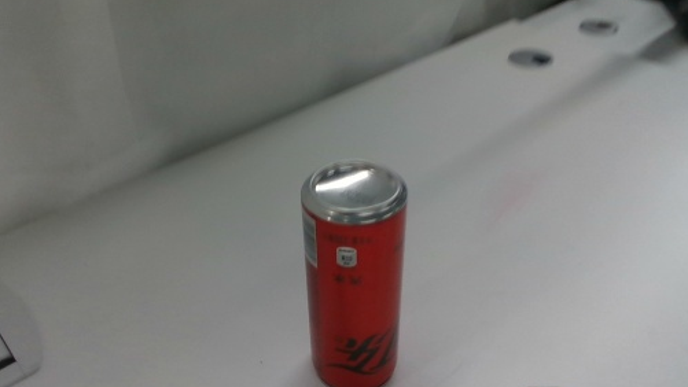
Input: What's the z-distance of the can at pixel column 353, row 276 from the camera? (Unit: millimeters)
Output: 308 mm.
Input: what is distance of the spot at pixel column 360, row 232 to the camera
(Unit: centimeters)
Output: 28.7 cm.
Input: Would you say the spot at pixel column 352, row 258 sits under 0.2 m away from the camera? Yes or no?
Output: No.
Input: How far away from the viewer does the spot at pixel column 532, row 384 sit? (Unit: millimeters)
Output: 374 mm.
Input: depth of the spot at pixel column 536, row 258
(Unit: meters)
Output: 0.455 m.
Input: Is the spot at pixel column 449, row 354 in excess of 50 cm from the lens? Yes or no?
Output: No.
